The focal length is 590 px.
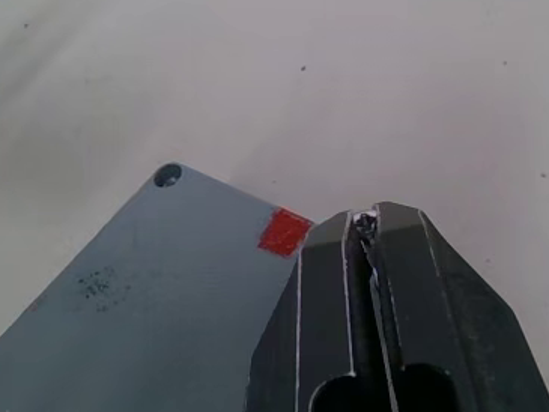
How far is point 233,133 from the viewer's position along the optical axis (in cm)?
21.9

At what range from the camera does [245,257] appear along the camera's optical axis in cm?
11.9

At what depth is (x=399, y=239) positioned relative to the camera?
0.269 ft

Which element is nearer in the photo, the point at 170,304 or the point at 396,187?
the point at 170,304

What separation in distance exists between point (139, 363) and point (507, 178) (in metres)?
0.128

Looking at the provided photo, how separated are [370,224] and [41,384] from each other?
72mm

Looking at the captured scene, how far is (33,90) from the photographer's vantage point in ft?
0.849

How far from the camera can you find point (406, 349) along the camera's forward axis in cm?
6.4

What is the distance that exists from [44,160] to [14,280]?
52mm

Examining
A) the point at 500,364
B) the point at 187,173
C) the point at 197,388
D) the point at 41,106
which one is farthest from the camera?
the point at 41,106

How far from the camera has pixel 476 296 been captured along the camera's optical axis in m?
0.069

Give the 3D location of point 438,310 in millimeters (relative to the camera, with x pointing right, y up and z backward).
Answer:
(19, -12, -66)

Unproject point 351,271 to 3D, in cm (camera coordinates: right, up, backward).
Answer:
(1.1, -1.0, -8.6)

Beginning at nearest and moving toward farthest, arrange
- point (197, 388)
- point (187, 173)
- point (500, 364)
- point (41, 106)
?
1. point (500, 364)
2. point (197, 388)
3. point (187, 173)
4. point (41, 106)

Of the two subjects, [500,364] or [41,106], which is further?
[41,106]

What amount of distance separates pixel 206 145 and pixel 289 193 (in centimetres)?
4.0

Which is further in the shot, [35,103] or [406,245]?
[35,103]

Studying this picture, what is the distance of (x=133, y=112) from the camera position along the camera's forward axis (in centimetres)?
23.8

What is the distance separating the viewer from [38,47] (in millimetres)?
281

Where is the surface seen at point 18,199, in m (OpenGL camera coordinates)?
(-0.090, 0.002, -0.218)

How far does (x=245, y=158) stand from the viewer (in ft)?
0.687

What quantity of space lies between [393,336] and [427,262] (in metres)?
0.012

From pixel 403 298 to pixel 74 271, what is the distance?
0.094m
